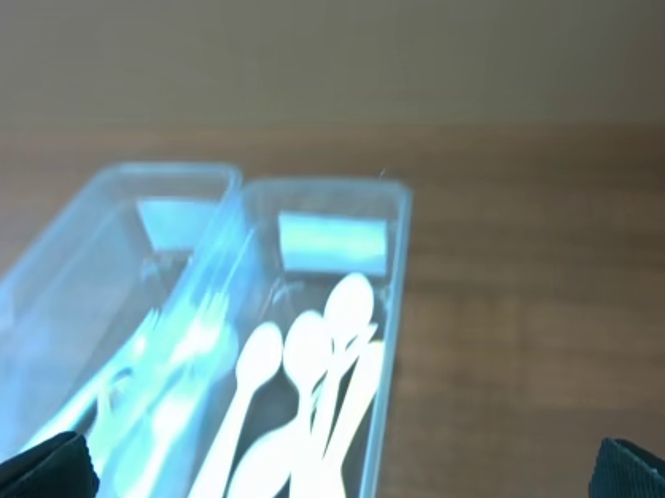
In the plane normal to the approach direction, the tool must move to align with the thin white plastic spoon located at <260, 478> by 5.2 centimetres to the left and 17.7 centimetres down.
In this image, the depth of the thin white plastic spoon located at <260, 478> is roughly 31.8 centimetres.
